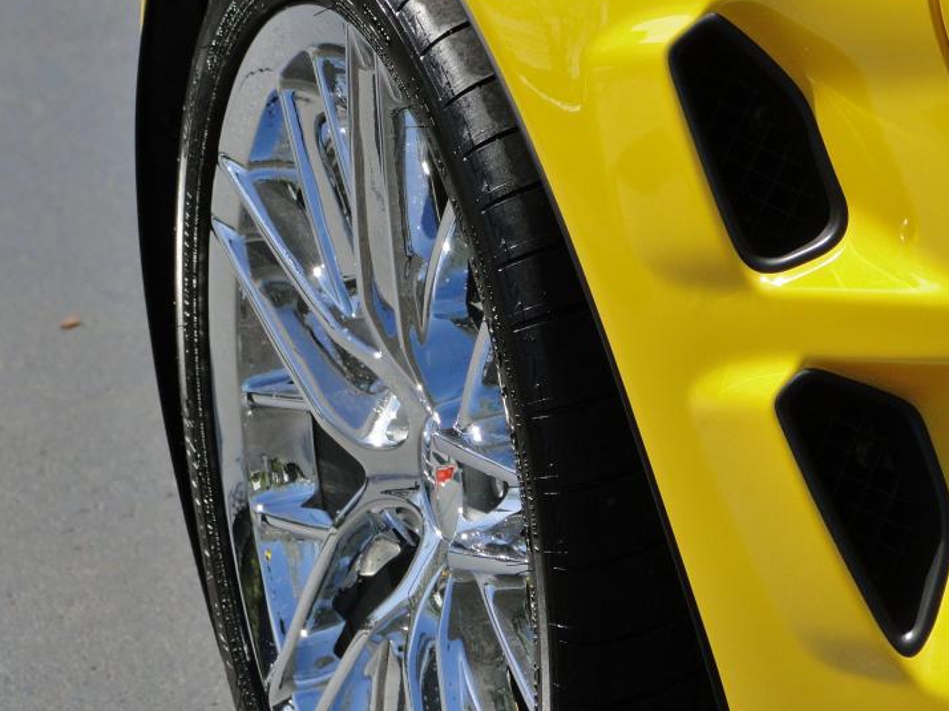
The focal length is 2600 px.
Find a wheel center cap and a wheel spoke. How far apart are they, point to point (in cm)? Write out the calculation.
Wheel center cap: at (443, 485), depth ≈ 176.7 cm
Wheel spoke: at (378, 205), depth ≈ 180.1 cm
Gap in the image plane ≈ 19.6 cm
Depth gap = 180.1 − 176.7 = 3.4 cm
Straight-line distance = √(gap in the image plane² + depth gap²) = √(19.6² + 3.4²) = 19.9 cm
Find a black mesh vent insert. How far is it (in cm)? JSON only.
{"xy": [875, 496], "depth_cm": 141.9}
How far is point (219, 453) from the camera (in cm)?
201.9
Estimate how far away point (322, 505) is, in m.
1.993
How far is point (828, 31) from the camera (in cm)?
136.3
